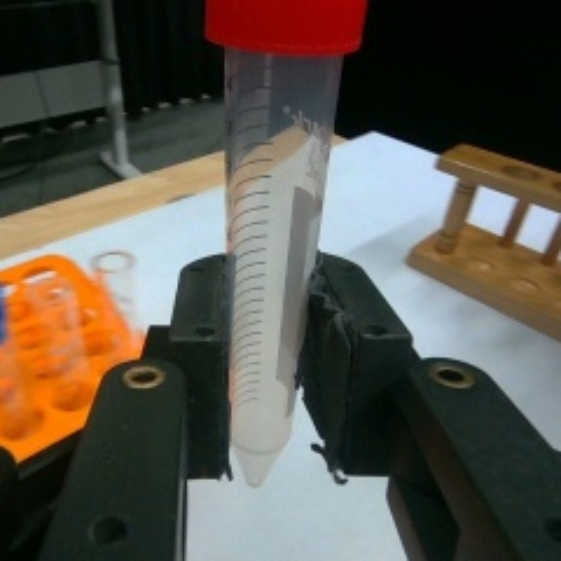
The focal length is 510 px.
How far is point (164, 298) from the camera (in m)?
0.338
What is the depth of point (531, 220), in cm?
42.9
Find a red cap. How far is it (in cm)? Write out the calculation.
Pixel: (269, 26)
Edges: (206, 28), (361, 28)
Apparent size = 361 - 206 = 155 px
Real size: about 1.9 cm
Depth = focal length * real size / apparent size = 510 * 1.9 / 155 = 6.3 cm
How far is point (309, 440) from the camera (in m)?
0.251
